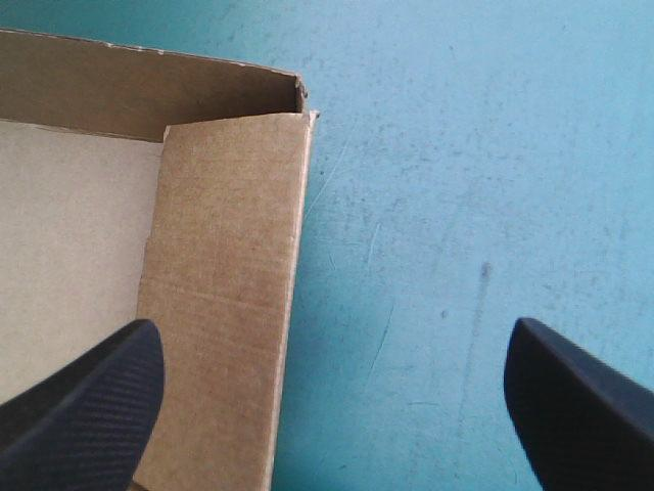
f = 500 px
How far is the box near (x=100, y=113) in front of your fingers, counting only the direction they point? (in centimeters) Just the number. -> 17.8
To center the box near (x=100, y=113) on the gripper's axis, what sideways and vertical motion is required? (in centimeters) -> 12.5 left; 3.0 up
